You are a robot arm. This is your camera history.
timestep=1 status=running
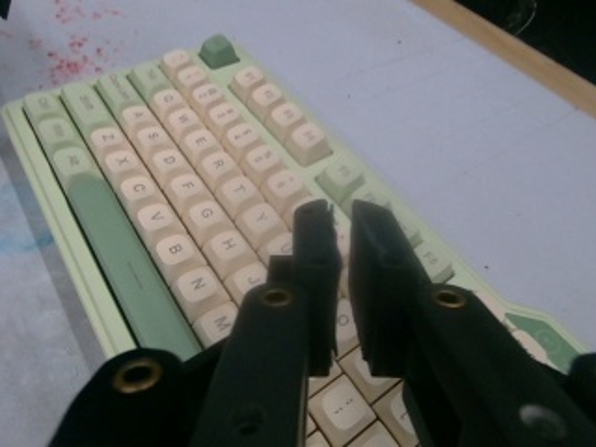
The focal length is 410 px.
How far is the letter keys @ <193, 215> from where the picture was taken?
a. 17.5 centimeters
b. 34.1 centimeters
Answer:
a
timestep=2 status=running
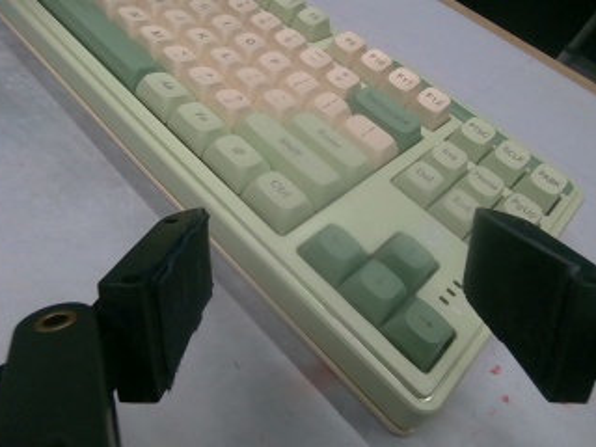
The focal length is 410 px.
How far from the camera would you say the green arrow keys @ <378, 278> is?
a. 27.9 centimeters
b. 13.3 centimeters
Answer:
b
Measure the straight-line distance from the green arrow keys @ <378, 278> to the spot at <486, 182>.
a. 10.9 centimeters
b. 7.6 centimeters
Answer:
b
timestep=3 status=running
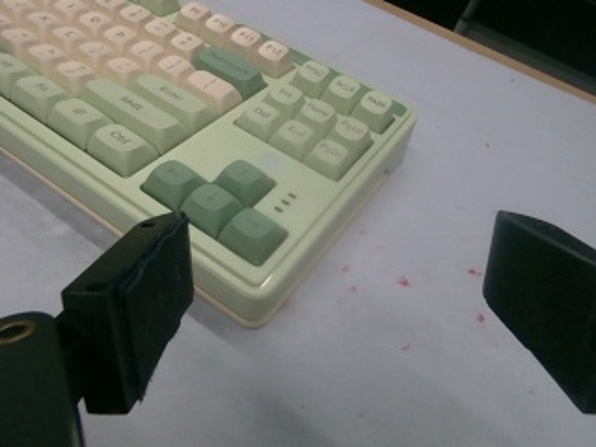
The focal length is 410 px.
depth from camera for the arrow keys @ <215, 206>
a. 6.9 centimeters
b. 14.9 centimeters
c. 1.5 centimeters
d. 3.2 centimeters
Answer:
b
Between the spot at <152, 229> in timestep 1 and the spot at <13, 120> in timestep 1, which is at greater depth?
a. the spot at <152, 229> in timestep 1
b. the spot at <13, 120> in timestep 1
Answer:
b
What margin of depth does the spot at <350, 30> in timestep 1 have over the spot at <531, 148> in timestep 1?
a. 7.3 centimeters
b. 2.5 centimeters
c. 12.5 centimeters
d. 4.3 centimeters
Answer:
a
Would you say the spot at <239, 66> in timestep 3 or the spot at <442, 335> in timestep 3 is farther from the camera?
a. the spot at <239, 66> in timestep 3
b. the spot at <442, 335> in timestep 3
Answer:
a
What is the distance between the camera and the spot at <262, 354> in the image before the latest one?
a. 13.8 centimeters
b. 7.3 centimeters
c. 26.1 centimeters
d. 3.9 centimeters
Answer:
a
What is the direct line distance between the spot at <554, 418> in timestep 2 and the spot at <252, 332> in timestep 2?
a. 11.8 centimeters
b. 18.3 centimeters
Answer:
a
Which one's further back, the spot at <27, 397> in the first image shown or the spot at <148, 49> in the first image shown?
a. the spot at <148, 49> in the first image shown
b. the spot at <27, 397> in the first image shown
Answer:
a
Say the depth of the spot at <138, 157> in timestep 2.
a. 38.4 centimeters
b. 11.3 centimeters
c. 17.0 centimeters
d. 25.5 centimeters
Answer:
c
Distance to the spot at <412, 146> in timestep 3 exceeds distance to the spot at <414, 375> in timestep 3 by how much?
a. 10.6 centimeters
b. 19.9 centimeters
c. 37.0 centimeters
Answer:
a
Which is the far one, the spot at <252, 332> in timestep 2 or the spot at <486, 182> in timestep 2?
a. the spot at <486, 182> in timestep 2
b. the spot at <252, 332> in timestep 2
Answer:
a
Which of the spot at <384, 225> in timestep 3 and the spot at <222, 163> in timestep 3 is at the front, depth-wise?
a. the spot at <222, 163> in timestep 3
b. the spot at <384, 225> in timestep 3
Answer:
a
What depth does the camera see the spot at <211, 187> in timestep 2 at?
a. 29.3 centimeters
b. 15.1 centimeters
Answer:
b
